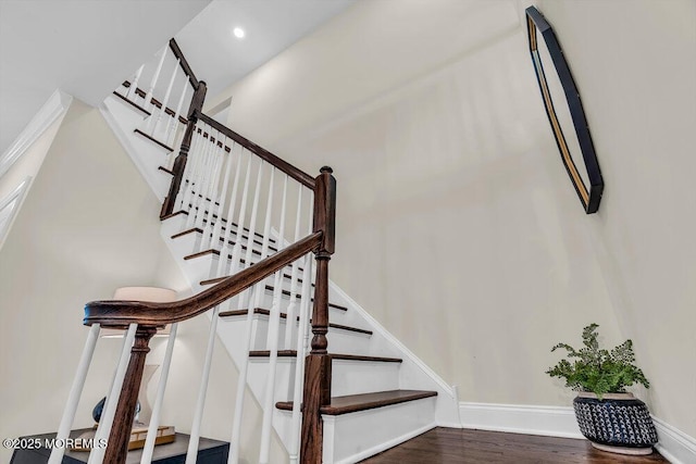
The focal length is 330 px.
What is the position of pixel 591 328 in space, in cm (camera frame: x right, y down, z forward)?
(110, 44, 149)

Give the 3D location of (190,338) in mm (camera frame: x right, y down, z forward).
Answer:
(-907, 615, 1906)

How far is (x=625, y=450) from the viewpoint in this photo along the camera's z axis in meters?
1.28

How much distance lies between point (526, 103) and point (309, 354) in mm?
2161

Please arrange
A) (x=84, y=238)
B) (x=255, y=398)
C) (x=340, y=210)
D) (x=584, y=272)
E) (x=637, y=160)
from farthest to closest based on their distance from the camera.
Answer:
(x=340, y=210) → (x=84, y=238) → (x=584, y=272) → (x=255, y=398) → (x=637, y=160)

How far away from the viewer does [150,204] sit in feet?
8.73

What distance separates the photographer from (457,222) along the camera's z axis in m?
2.31

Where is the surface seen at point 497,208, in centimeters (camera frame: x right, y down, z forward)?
(99, -16, 218)

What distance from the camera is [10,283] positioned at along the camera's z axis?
1.83 meters

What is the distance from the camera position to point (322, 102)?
12.0 feet

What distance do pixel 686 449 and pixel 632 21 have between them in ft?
4.40

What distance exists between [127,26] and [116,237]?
1367 mm

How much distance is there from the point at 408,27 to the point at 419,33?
184mm

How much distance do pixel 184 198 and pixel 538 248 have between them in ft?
8.35

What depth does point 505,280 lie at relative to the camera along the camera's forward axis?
2.01m

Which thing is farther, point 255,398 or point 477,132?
point 477,132

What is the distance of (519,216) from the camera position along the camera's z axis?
6.81 feet

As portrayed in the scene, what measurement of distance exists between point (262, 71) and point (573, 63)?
4122mm

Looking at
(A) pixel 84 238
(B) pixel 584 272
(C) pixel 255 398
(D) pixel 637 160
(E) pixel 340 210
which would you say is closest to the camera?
(D) pixel 637 160

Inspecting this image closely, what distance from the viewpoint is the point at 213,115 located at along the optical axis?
529 cm

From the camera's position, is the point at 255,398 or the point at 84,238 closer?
the point at 255,398

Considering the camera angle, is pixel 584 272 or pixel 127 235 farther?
pixel 127 235

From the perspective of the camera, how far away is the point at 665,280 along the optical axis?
106 centimetres
